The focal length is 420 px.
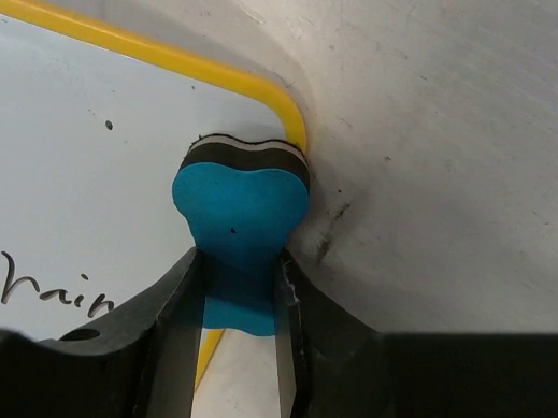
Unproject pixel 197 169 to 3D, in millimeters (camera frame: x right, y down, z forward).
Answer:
(-22, -11, 113)

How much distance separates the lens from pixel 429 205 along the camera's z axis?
0.12 m

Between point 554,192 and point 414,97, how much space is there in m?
0.04

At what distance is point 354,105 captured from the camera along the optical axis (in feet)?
0.40

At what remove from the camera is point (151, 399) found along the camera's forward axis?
0.07 meters

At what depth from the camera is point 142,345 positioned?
0.07 metres

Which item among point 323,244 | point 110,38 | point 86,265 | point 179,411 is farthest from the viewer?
point 86,265

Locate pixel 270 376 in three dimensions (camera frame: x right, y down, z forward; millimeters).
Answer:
(-4, 72, 180)

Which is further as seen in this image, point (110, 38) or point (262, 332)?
point (262, 332)

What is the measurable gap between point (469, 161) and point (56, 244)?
0.476 ft

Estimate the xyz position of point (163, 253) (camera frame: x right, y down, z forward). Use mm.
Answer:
(-44, 17, 159)

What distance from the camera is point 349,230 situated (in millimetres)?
134

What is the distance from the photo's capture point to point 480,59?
99 millimetres

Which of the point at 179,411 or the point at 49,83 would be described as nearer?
the point at 179,411

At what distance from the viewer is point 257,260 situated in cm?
13.2

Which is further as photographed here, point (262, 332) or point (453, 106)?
point (262, 332)

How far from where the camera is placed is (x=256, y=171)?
0.11 meters

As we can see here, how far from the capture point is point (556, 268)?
0.340ft

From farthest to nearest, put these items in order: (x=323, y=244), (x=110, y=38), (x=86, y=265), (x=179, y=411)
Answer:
1. (x=86, y=265)
2. (x=323, y=244)
3. (x=110, y=38)
4. (x=179, y=411)

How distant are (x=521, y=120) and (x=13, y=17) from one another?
0.14m

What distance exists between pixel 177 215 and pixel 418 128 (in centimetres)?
8.6

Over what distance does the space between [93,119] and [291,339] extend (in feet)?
0.33

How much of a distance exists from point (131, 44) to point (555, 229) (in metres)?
0.12
